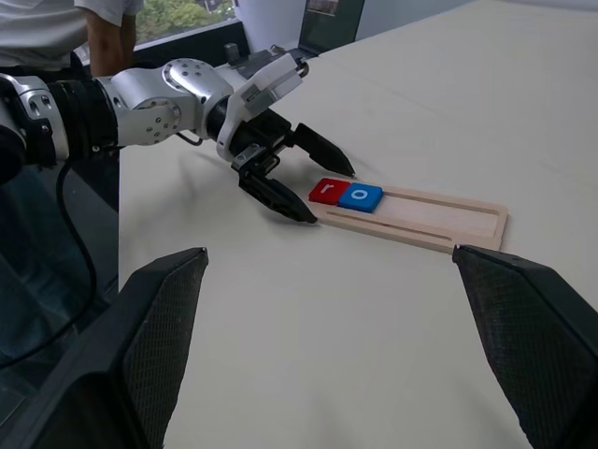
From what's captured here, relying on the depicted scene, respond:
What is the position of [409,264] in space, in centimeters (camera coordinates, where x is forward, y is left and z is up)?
(27.9, -8.9, -3.0)

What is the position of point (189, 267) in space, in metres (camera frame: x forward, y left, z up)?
(0.087, 0.024, -0.010)

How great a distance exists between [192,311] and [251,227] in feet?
0.86

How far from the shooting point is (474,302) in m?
0.09

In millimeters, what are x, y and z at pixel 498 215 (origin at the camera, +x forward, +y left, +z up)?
(295, -166, 7)

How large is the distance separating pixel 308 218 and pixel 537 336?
265 millimetres

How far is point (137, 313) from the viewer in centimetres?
6.3

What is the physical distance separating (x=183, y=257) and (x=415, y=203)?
11.00 inches

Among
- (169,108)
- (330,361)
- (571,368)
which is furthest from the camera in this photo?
(169,108)

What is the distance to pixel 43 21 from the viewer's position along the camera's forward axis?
0.92 metres

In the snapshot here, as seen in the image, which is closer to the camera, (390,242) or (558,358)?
(558,358)

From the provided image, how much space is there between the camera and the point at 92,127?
12.44 inches

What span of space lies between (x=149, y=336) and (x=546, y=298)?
0.236 ft

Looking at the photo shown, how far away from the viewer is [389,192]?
1.125 ft

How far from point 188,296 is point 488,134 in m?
0.40

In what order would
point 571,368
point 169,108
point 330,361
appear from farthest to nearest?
point 169,108
point 330,361
point 571,368

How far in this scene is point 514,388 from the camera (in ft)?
0.25

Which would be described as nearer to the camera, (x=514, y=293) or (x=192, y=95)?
(x=514, y=293)

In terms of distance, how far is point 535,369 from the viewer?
0.225 ft

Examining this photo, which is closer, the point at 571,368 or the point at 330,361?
the point at 571,368

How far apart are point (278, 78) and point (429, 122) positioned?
0.727 ft

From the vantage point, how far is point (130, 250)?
0.36 meters

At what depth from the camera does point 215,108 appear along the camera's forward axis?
0.35 metres
